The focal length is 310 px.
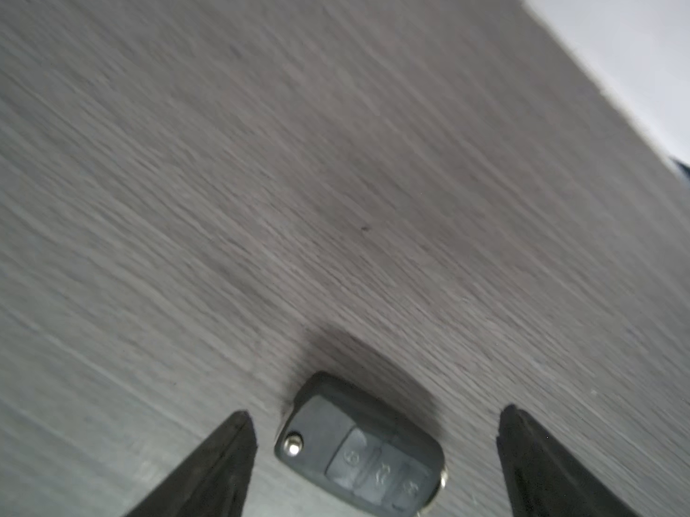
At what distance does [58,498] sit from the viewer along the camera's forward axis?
120 millimetres

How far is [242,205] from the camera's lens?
0.409 ft

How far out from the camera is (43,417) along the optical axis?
119 millimetres

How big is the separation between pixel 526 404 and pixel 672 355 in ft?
0.294

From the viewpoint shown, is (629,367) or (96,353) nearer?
(96,353)

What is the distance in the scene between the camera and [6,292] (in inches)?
4.62

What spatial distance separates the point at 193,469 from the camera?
0.075 m

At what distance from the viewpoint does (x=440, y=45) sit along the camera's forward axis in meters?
0.137

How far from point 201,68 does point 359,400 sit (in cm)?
13.1

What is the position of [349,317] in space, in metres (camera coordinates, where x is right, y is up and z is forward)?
(0.002, -0.022, 0.129)

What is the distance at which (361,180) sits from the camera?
131 millimetres

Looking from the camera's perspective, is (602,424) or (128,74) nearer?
(128,74)

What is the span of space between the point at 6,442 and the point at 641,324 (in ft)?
0.882

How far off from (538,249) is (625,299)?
5.6cm

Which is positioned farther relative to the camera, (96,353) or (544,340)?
(544,340)

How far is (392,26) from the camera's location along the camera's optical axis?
134 mm

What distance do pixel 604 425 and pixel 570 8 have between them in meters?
0.196

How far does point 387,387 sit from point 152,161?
0.401ft

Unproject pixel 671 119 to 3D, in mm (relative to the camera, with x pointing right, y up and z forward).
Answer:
(179, 71, 156)

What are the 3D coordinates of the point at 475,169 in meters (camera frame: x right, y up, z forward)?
(0.060, 0.038, 0.138)

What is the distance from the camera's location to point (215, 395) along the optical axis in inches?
4.87
